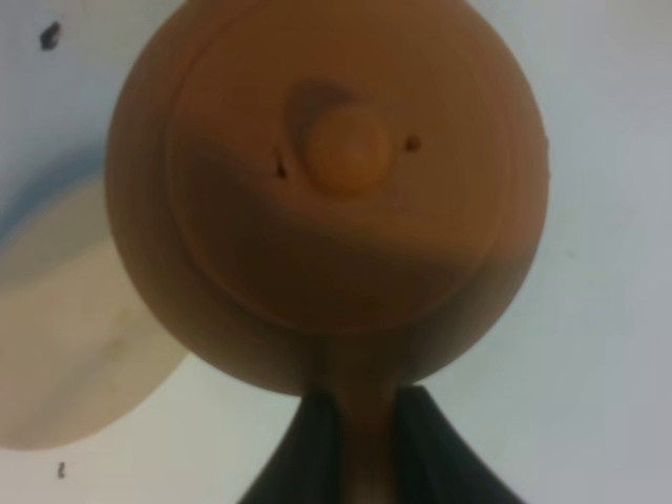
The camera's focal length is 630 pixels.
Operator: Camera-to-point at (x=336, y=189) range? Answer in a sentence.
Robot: The camera depth at the point at (x=336, y=189) is 128 mm.
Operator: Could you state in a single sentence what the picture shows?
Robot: The picture shows a round brown lid-like object with a central knob, seen close up above a pale surface, with a cream rounded object partly visible behind it.
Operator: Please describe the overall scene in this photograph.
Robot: A round brown object with a raised orange-brown knob at its centre fills much of the view, with dark gripper fingers at the bottom edge. A pale cream, rounded object lies partly behind it on the left, beside a blue shadow. The background is a plain, light grey surface with a few small dark marks.
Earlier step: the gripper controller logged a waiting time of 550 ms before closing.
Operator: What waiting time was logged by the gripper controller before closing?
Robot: 550 ms
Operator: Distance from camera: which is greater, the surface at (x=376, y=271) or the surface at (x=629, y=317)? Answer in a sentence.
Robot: Measured from the camera, the farther of the surface at (x=376, y=271) and the surface at (x=629, y=317) is the surface at (x=629, y=317).
